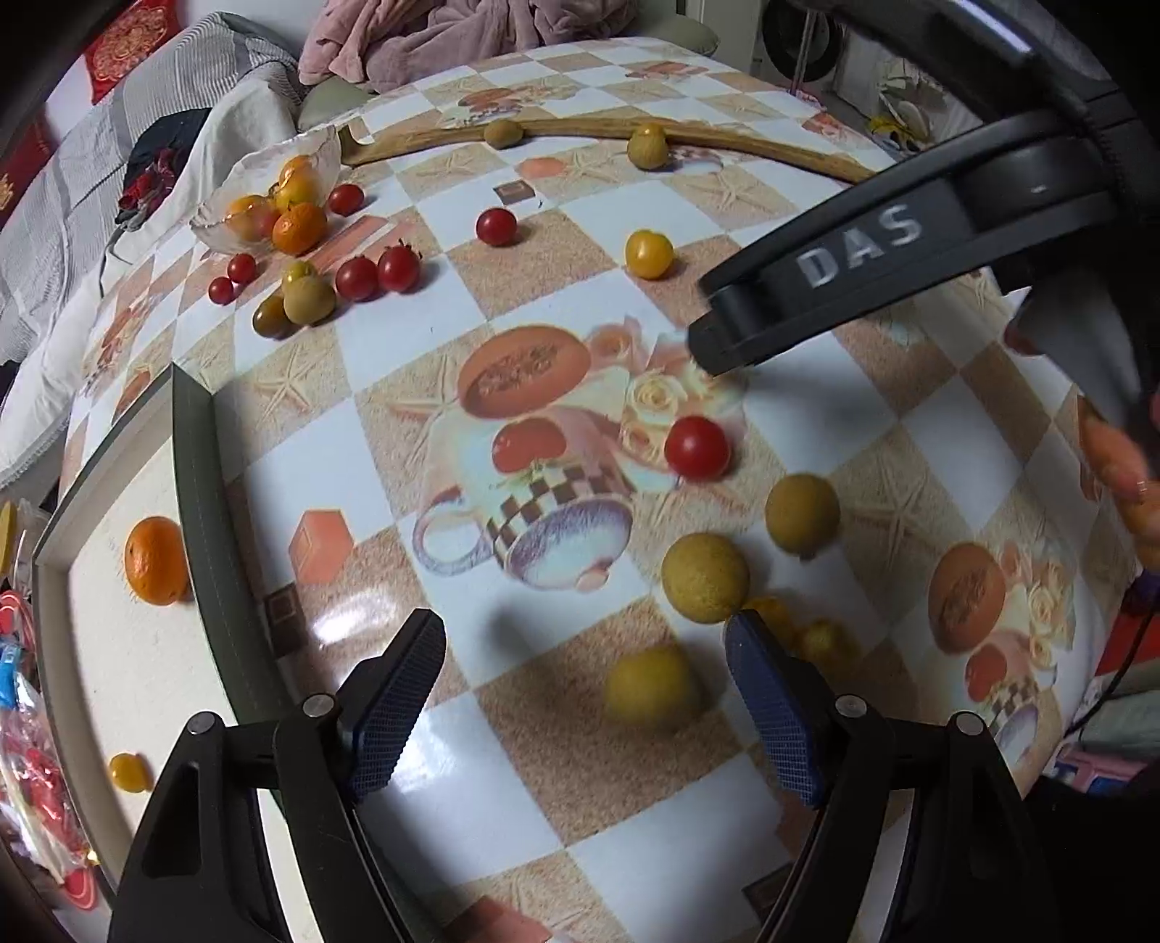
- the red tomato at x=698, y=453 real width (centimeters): 2
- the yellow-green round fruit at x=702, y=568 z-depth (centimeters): 12
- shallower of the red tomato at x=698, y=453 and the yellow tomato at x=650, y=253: red tomato
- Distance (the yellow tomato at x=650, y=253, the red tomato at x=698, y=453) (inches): 4
